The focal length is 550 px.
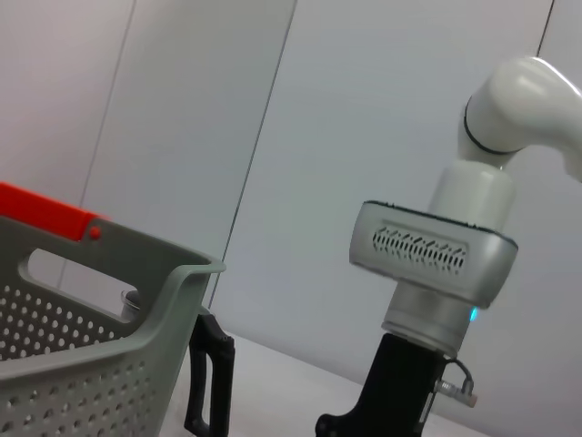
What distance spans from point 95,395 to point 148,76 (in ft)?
1.455

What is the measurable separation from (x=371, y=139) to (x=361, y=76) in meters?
0.100

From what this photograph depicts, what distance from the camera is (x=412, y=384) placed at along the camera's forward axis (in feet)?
1.403

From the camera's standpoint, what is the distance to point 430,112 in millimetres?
848

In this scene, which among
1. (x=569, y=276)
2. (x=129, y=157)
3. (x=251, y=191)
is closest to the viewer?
(x=129, y=157)

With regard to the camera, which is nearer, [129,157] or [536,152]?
[129,157]

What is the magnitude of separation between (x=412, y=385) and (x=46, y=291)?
0.282 metres

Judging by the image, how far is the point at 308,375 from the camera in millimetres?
828

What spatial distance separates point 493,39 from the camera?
2.696 ft

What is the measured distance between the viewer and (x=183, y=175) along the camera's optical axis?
742 millimetres

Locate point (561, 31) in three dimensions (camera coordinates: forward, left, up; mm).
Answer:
(833, -411, 285)

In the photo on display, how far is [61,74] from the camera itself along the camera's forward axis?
1.677 feet

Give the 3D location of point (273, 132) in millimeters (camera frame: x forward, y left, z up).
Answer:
(913, 20, 149)

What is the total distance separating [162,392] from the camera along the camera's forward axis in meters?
0.317

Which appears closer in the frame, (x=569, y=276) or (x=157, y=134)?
(x=157, y=134)

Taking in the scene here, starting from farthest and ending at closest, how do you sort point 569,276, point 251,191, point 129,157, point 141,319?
point 251,191 > point 569,276 > point 129,157 > point 141,319

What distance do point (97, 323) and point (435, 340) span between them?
247 millimetres

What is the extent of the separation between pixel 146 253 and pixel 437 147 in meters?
0.585

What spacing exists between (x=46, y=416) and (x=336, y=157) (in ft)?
2.313

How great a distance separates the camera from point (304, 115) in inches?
35.37

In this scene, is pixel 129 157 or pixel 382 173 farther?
pixel 382 173

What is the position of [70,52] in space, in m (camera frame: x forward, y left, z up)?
(0.514, 0.197, 0.156)

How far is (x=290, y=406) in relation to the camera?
0.684 m
